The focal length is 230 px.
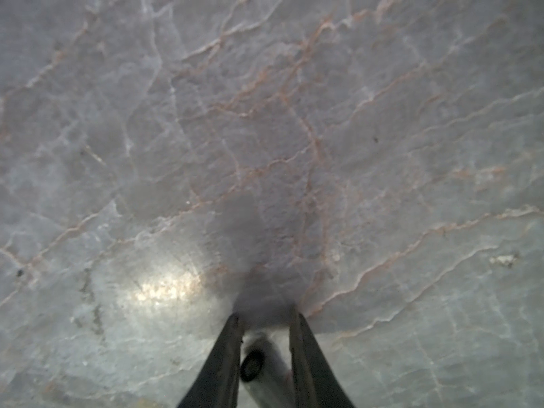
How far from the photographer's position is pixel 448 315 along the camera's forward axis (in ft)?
0.329

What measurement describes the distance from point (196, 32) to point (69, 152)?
56 mm

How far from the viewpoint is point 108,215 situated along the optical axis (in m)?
0.081

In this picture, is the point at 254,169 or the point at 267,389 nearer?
the point at 254,169

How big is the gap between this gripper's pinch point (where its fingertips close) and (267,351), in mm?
14

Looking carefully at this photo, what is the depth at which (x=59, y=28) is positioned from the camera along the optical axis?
0.211 ft

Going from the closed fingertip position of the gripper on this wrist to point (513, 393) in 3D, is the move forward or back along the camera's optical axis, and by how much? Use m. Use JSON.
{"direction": "forward", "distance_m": 0.019}

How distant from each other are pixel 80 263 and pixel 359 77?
4.63 inches

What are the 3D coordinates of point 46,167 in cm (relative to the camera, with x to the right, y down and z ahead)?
(-7.7, -1.2, 7.5)

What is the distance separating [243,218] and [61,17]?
79mm

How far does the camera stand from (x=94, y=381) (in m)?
0.102

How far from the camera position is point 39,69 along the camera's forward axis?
0.067 meters

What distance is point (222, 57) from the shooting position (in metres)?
0.069

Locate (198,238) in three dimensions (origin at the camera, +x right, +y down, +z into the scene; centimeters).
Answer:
(-2.8, 1.2, 8.5)

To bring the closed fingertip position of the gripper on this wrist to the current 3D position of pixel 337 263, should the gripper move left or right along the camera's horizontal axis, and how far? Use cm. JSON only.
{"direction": "right", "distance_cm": 2.9}

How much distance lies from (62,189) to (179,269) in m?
0.048

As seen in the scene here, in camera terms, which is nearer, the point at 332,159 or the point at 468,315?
the point at 332,159

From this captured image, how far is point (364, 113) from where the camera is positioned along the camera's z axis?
75 millimetres

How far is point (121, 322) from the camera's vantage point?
0.309 ft

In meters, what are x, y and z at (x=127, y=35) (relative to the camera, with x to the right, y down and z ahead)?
(-0.043, -0.047, 0.066)

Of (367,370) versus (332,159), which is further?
(367,370)

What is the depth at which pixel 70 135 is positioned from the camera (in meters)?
0.073

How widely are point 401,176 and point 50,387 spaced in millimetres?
170

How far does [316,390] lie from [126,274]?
0.076 m

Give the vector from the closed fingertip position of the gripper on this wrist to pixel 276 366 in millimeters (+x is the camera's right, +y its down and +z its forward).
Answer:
(6, 20, 8)
